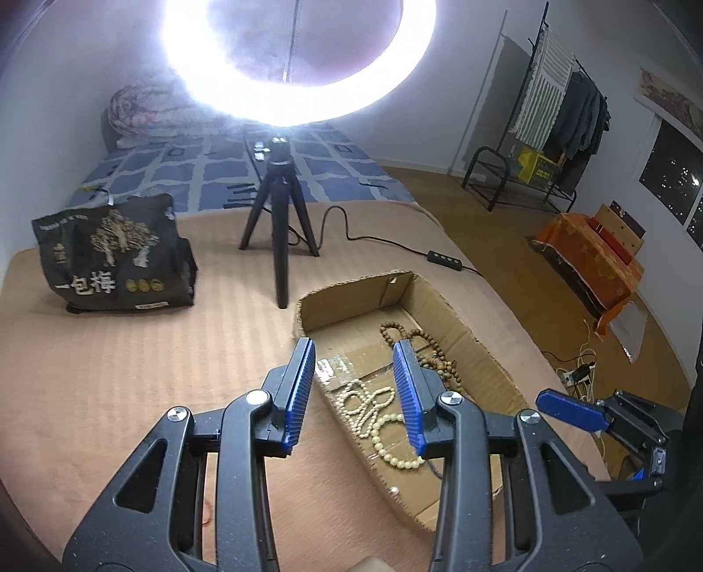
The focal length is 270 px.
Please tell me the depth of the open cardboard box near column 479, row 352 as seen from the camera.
Around 278 mm.
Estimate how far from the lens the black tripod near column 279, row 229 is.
Around 306 mm.
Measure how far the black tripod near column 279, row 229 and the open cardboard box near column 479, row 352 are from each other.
I'd say 273 mm.
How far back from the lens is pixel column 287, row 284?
I'd estimate 343 mm.
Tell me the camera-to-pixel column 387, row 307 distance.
365 mm.
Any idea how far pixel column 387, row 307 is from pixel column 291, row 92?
About 288 mm.
